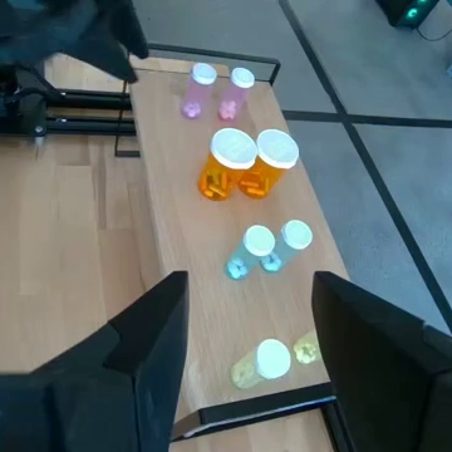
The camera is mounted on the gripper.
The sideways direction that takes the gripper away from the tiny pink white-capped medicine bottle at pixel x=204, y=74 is right.
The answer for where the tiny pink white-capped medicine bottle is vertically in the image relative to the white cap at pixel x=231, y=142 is up.
